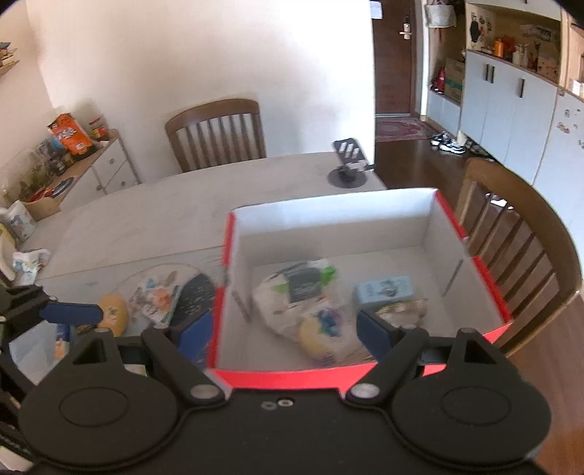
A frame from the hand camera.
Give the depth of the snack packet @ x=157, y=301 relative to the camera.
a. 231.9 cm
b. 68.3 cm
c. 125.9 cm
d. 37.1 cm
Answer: d
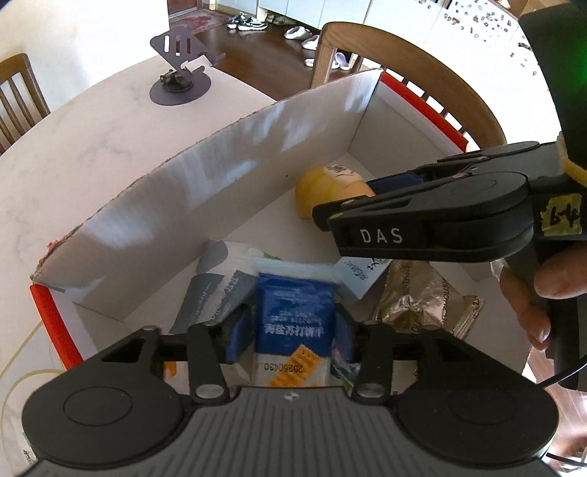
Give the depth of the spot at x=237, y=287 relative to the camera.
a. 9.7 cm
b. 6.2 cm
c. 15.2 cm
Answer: c
